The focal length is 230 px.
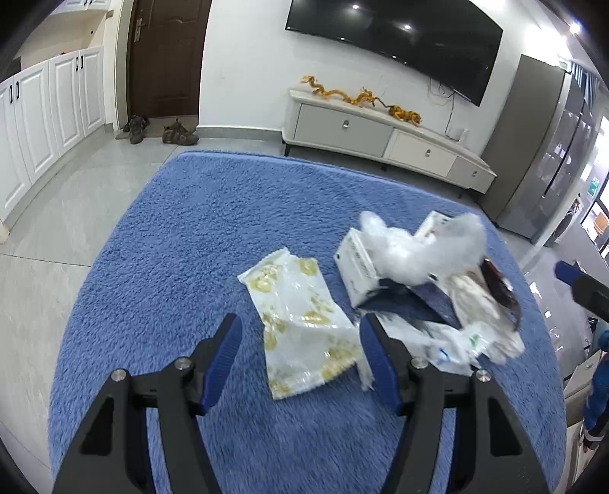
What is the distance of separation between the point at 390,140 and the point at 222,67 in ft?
3.846

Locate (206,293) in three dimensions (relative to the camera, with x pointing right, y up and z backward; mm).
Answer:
(-69, -27, -159)

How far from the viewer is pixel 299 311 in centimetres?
13.9

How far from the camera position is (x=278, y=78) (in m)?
1.160

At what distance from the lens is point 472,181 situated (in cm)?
150.6

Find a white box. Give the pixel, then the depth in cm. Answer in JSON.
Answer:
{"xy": [356, 271], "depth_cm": 16.9}

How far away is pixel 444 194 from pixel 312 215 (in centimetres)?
182.2

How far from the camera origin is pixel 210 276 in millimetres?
169

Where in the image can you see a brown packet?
(495, 288)

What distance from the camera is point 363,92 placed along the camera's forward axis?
1.173 m

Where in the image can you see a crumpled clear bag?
[415,247]

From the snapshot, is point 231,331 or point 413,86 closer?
point 231,331

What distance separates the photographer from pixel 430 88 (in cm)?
118.4

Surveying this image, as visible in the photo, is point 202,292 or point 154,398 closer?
point 154,398

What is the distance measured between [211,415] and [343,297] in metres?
0.129

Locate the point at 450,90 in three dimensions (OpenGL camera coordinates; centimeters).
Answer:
(113.6, 126.8, -116.7)

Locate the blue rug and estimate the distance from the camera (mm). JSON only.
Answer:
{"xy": [198, 235], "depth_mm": 192}

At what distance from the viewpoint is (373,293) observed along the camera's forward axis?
0.536 feet

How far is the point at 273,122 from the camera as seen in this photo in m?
1.402

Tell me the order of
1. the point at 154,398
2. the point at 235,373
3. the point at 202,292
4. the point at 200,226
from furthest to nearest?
the point at 200,226
the point at 202,292
the point at 235,373
the point at 154,398

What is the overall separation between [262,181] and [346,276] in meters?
0.159
